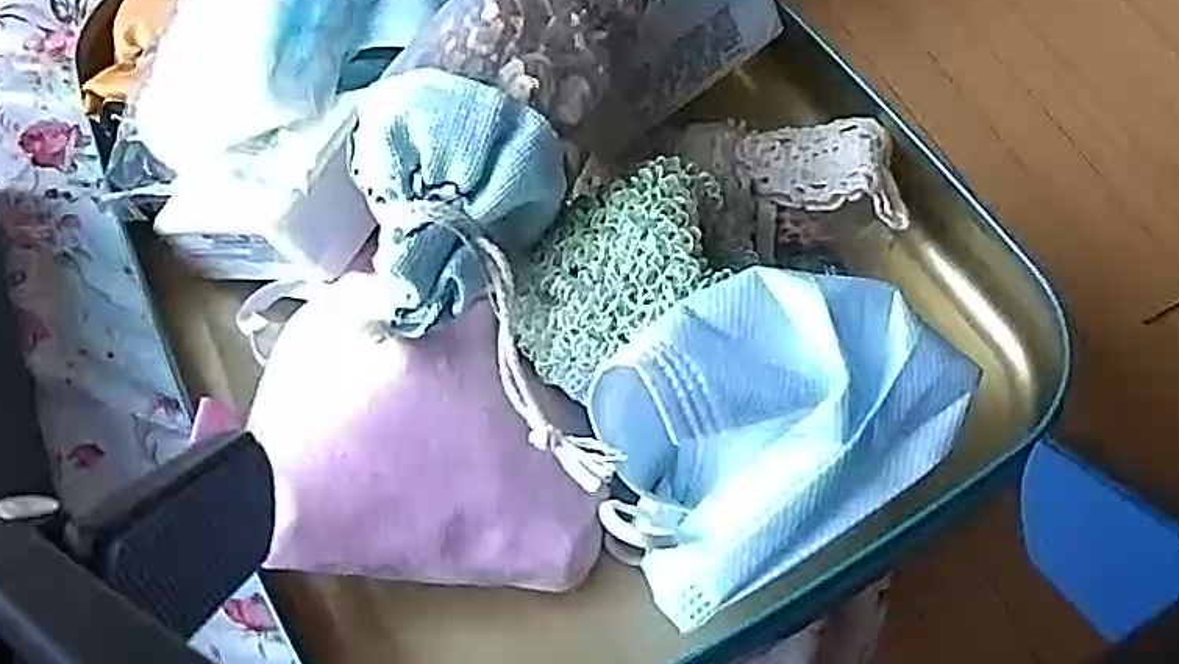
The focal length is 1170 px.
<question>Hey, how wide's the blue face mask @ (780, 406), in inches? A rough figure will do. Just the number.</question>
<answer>3</answer>
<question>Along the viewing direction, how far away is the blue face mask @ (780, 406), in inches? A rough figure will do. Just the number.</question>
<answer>8</answer>
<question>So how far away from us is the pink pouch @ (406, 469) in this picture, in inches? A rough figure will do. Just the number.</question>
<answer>9</answer>
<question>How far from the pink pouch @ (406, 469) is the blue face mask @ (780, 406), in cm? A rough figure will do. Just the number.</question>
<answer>8</answer>
